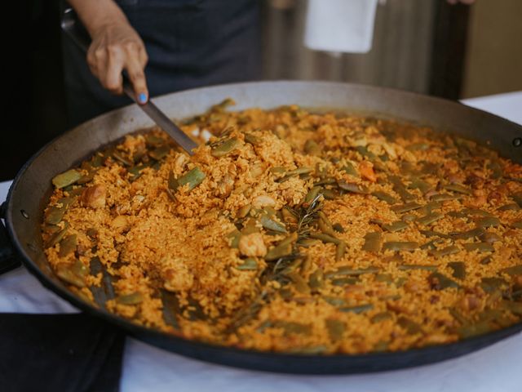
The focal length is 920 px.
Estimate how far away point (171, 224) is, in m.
1.349
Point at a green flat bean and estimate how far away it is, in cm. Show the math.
Pixel: (356, 309)
Opposite edges: (338, 309), (373, 307)
Size in the image = √((373 − 338)² + (309 − 307)²) = 35 px
Real size ≈ 4.4 cm
Distance = focal length × real size / size in the image = 920 × 4.4 / 35 = 115.7 cm
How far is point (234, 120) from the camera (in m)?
1.639
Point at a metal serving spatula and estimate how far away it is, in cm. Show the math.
Pixel: (128, 90)
Opposite edges: (63, 15), (192, 153)
Size in the image = √((192 − 63)² + (153 − 15)²) = 189 px
Real size ≈ 30.4 cm
Distance = focal length × real size / size in the image = 920 × 30.4 / 189 = 148.0 cm
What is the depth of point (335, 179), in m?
1.439
